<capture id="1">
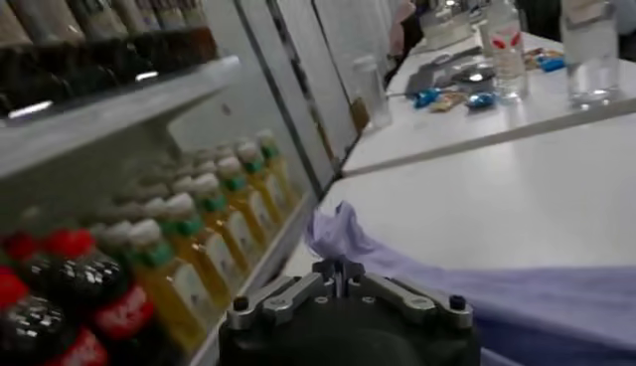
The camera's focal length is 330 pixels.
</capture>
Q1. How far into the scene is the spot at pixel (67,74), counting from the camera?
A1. 17.0 inches

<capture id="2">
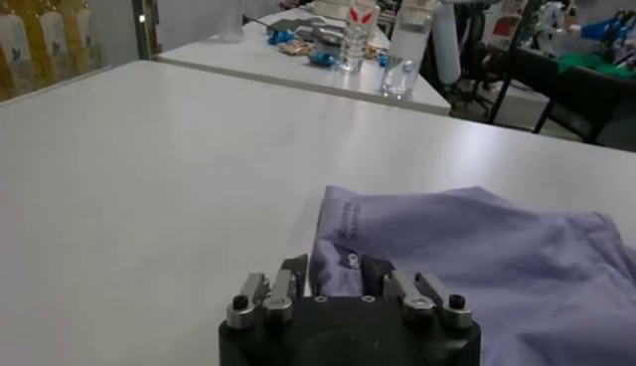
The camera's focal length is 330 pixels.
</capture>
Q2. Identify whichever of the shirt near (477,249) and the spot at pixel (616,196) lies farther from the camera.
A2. The spot at pixel (616,196)

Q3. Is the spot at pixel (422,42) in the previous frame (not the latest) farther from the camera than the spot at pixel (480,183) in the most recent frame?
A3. Yes

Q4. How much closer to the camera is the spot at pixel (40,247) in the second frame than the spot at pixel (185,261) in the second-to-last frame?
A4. 10.9 inches

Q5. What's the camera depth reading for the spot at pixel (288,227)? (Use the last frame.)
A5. 10.5 inches

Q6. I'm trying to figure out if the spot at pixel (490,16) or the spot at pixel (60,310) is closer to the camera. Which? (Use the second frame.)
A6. The spot at pixel (60,310)

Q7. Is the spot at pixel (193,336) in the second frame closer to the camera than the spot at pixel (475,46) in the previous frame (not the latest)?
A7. Yes

